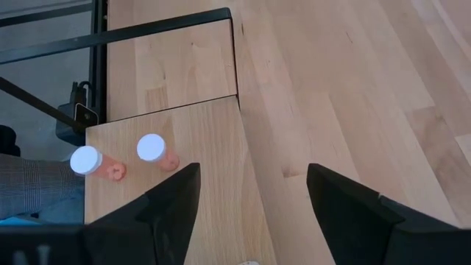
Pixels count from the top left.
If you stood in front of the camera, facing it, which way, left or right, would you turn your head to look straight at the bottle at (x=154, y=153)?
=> right
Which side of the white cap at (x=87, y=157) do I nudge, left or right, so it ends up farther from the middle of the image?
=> right
